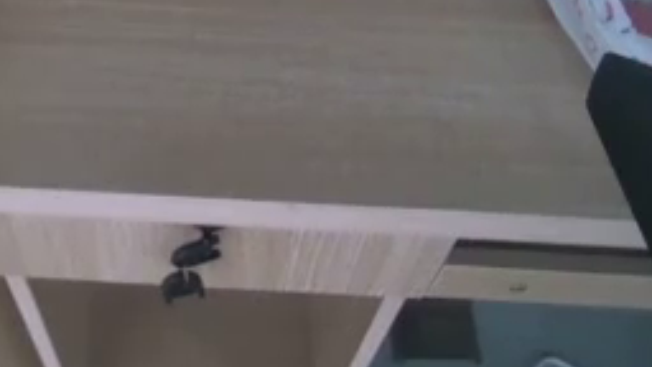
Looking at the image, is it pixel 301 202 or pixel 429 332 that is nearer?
pixel 301 202

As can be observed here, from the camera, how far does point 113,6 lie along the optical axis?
19.42 inches

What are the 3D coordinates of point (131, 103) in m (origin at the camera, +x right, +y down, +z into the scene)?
(-0.111, -0.044, 0.460)

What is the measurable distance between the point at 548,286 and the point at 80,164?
0.322m

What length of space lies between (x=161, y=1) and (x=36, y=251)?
0.177 metres

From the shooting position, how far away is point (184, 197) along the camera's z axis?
434 mm

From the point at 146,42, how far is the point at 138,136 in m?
0.067

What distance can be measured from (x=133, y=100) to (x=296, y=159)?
0.319 feet

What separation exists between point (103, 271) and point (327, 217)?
0.576 feet

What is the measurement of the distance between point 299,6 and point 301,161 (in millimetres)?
113

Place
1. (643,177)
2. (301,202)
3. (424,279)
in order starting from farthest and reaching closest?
(424,279), (301,202), (643,177)

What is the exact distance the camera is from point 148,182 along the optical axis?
43.5 cm

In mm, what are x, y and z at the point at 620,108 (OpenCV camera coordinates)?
(40, -11, 127)

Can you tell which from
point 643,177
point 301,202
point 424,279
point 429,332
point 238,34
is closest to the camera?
point 643,177

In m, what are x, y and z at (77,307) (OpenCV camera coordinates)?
(-0.264, 0.132, 0.862)

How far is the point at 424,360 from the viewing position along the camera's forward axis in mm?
1174

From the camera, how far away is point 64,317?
78.6 centimetres

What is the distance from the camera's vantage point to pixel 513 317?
123.3 cm

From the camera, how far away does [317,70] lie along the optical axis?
1.615 feet

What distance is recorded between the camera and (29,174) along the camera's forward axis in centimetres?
42.6

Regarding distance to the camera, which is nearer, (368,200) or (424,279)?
(368,200)

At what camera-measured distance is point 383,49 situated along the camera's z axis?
0.508 m
